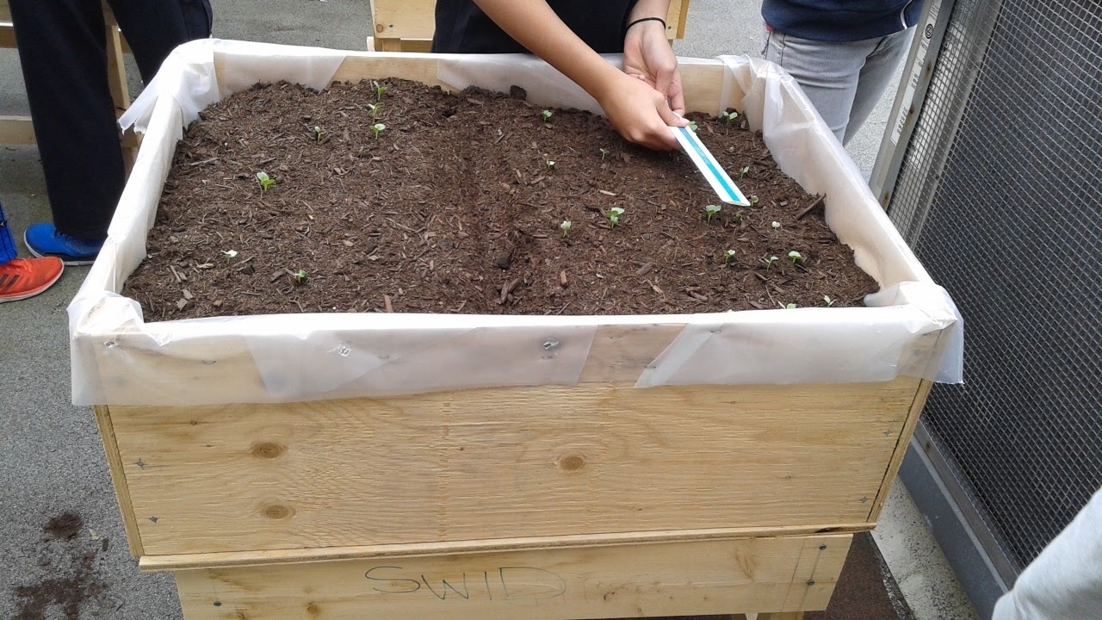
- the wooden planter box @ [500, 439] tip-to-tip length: 0.94 m.
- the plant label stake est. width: 0.03 m.
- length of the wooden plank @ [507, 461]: 0.87 m.
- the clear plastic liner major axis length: 0.93 m.
